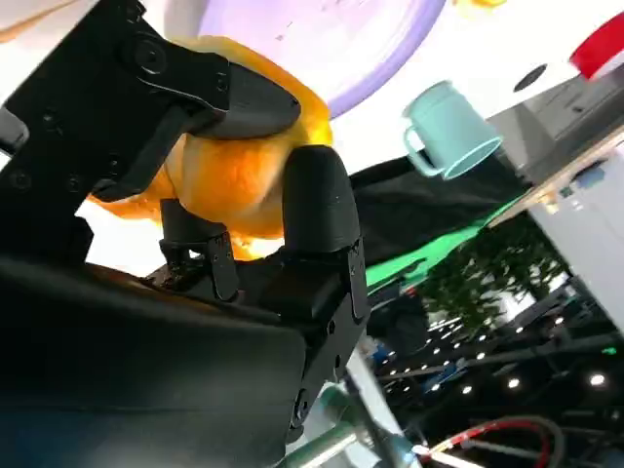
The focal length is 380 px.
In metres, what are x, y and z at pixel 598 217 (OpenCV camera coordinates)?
(1.553, -0.109, 2.056)

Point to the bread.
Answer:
(235, 179)

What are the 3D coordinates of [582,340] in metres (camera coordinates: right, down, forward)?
(3.053, 1.167, 4.275)

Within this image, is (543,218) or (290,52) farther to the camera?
(543,218)

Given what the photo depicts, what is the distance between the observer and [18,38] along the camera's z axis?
0.178 m

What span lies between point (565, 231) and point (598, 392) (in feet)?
9.802

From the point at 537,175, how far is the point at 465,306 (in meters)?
2.425

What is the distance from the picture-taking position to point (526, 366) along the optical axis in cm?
455.7

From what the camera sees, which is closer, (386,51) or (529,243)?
(386,51)

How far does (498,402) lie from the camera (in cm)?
461.4

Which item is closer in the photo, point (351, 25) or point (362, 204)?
point (351, 25)

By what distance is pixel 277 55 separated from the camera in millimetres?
271

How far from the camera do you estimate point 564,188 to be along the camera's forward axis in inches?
83.09

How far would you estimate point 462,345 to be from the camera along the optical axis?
16.190 feet

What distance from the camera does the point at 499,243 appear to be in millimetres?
3623

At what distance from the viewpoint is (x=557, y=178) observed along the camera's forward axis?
1812 millimetres

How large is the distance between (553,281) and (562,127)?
93.05 inches

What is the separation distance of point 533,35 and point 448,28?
0.608 feet
